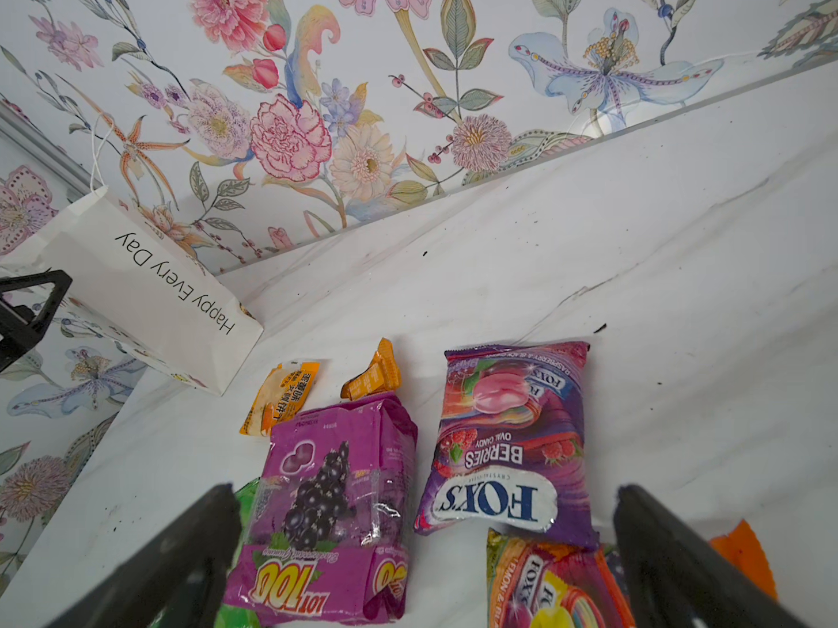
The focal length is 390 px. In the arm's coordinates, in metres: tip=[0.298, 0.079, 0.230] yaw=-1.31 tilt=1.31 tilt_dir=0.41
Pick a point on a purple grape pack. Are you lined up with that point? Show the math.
Purple grape pack: at (323, 564)
Going straight down, the gripper lands at: (579, 614)
Offset right in the picture ≈ -0.175 m
Offset up in the picture ≈ 0.039 m
Picture right, in the arm's axes = (cos(yaw), sin(yaw)) = (cos(-1.31), sin(-1.31)) = (0.258, -0.966)
Picture up, in the arm's axes = (-sin(yaw), cos(yaw)) = (0.966, 0.258)
Move = offset right × picture right + offset up × picture up = -0.175 × (0.258, -0.966) + 0.039 × (0.966, 0.258) = (-0.007, 0.179) m
Goal = tip + move = (0.298, 0.079) + (-0.007, 0.179) = (0.291, 0.258) m
Length of the move = √((-0.007)² + 0.179²) = 0.179 m
Lined up (within 0.02 m)? 0.179 ≥ 0.02, so no
